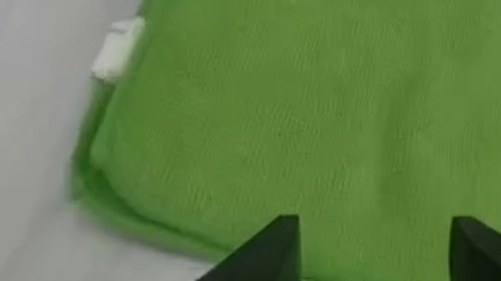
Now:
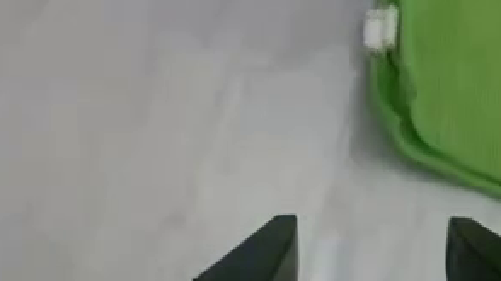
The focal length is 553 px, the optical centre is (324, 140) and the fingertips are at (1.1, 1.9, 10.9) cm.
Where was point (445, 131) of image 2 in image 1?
[177, 188]
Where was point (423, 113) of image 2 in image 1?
[133, 163]
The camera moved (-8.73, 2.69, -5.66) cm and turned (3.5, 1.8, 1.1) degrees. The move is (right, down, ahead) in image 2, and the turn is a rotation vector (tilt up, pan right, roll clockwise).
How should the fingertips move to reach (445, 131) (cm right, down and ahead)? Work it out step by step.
Same point in image 1: (177, 188)
Lens distortion: small
With the camera's turn undone = (177, 188) rotated by (-3.5, -1.8, -1.1) degrees = (158, 226)
Disparity in x = 158 - 445 = -287 px
Pixels from centre = 158 - 324 = -166 px
Depth = (focal length × move right - pixels from centre × move ahead) / disparity = (553 × (-8.73) - (-166) × (-5.66)) / (-287) = (-4827.69 - 939.56) / (-287) = -5767.25 / (-287) = 20.1 cm
Right of the camera = (x - centre x) × depth / focal length = (445 - 324) × 20.1 / 553 = 4.4 cm
Down from the camera = (y - centre y) × depth / focal length = (131 - 140) × 20.1 / 553 = -0.3 cm
From the fingertips = (right, down, depth) - fingertips = (4.4, -0.3, 20.1) - (1.1, 1.9, 10.9) = (3.3, -2.2, 9.2) cm
Between the fingers? no
